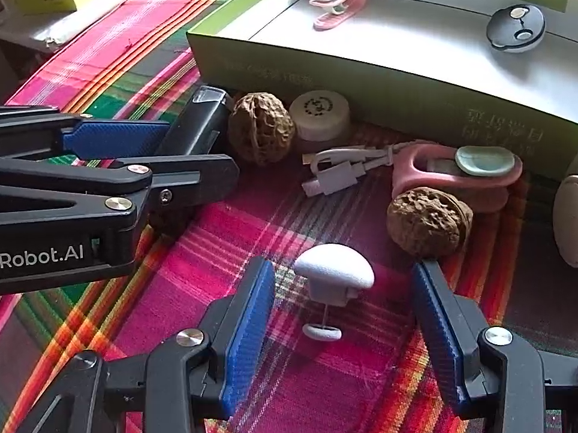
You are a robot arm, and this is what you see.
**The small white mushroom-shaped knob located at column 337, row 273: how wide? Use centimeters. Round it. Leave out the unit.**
2

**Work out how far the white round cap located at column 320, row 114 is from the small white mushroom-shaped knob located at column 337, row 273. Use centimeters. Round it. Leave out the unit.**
7

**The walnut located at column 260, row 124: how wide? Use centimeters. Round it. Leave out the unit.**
3

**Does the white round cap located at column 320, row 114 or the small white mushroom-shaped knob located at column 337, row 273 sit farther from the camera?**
white round cap

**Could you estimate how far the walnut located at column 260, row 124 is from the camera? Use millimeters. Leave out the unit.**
144

